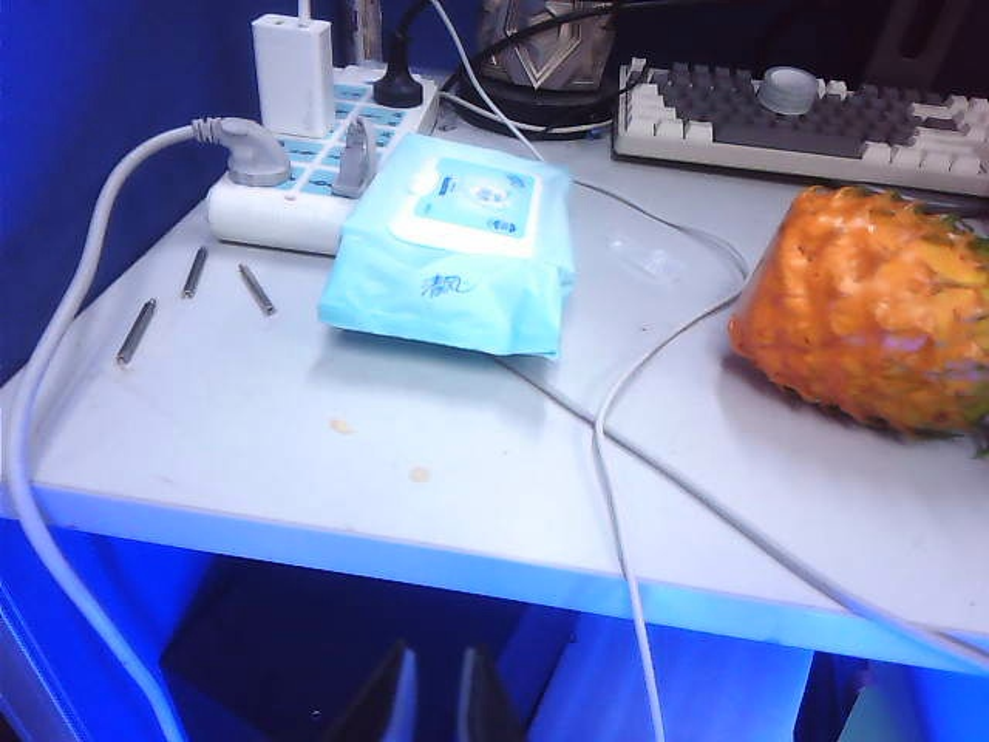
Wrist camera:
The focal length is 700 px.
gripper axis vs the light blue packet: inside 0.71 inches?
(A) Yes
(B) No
(B)
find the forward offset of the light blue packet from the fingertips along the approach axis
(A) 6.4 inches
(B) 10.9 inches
(B)
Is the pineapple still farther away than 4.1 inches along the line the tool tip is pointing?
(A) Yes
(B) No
(A)
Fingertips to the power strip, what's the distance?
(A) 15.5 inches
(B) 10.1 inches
(A)
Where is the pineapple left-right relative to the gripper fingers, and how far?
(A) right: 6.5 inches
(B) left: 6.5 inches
(A)
